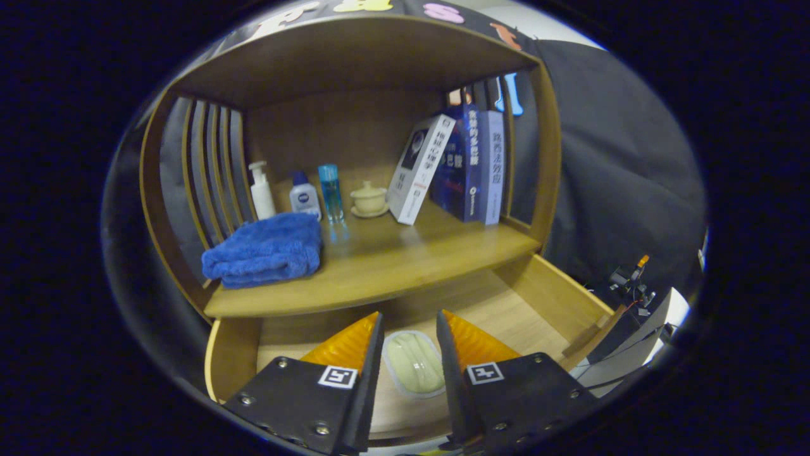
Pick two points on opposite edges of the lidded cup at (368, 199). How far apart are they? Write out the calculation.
Physical span ≈ 7.3 cm
Opposite edges: (351, 199), (385, 199)
Span in the image = 385 − 351 = 34 px
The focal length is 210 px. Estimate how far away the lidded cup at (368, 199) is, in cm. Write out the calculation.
Distance = focal length × physical span / span in the image = 210 × 7.3 / 34 = 45.1 cm
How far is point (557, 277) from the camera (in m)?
0.255
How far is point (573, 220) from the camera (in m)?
0.834
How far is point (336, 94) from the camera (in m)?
0.367
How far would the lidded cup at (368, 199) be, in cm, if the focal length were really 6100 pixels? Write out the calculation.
Distance = focal length × physical span / span in the image = 6100 × 7.3 / 34 = 1309.7 cm
